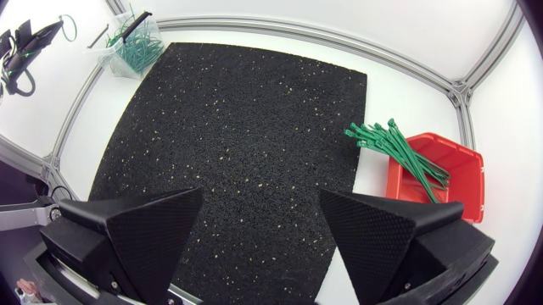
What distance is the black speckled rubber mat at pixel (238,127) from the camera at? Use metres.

Around 0.386 m.

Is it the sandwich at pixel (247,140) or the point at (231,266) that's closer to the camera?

I'd need a view that shows the sandwich, and this one doesn't.

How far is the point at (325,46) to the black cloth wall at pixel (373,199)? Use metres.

I can't answer that: there isn't a black cloth wall in the photo.

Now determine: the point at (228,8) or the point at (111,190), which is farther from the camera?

The point at (228,8) lies farther out.

